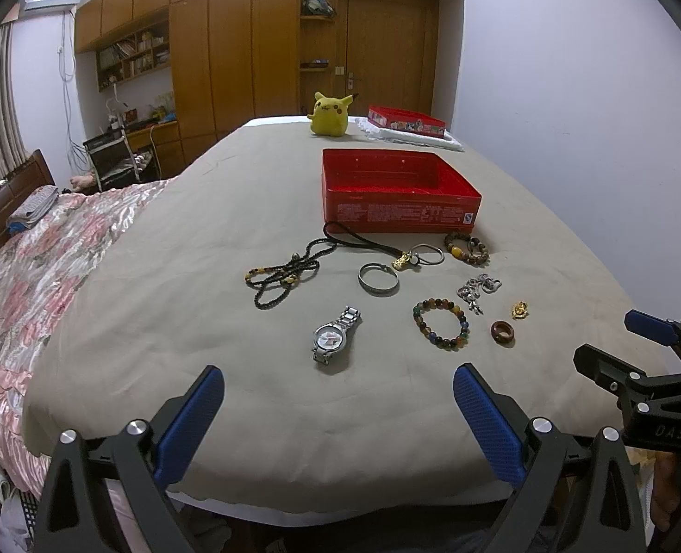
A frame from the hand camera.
Question: is the camera less than 30 in away from the spot at 226,113
True or false?
Answer: false

Question: Compute the depth of the spot at 544,243 in camera coordinates. No need to be exact.
Answer: 17 in from the camera.

Question: closest to cam between the spot at 152,154 and the spot at 258,124?
Answer: The spot at 258,124.

Question: Is it the case that the spot at 390,362 lies farther from the camera than the spot at 289,63? True or false?
Answer: false

Question: Work out how far the spot at 390,362 is from the spot at 289,63. No need to be exact.
Answer: About 93 in.

